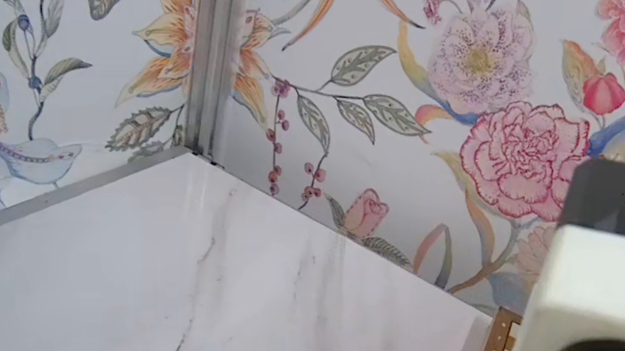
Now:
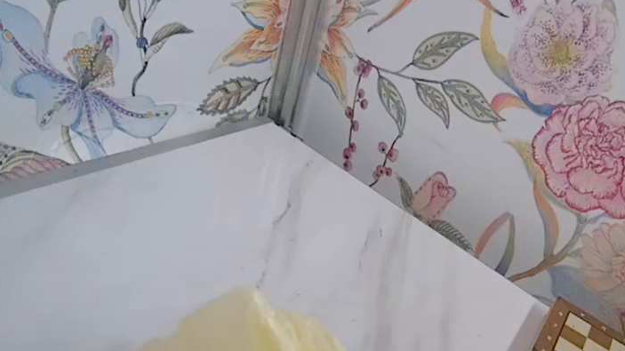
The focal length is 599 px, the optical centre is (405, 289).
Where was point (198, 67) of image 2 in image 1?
[102, 102]
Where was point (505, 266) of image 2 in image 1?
[444, 278]
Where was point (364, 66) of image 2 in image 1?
[281, 86]
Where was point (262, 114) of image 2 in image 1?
[178, 143]
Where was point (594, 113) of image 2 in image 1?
[518, 119]
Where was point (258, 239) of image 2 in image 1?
[182, 283]
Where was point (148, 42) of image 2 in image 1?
[41, 81]
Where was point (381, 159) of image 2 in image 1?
[309, 180]
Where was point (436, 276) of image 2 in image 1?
[375, 300]
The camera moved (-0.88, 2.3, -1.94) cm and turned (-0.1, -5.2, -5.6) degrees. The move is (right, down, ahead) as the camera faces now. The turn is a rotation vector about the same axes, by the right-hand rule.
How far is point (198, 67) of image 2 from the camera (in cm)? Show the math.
Match in image 1: (102, 102)
Lens distortion: small, but non-square pixels can throw off triangulation
Estimated depth ≈ 72.3 cm
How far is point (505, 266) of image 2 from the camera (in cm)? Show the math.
Match in image 1: (444, 278)
Lens distortion: small
Corrected for the turn = (444, 278) rotated by (0.1, 5.2, 5.6) degrees = (500, 283)
Shift in y = 283 − 266 = 17 px
Pixels from centre = 283 − 289 = -6 px
Depth = (focal length × move down − pixels from centre × move ahead) / shift = (599 × 2.3 − (-6) × (-1.94)) / 17 = (1377.7 − 11.64) / 17 = 1366.06 / 17 = 80.4 cm
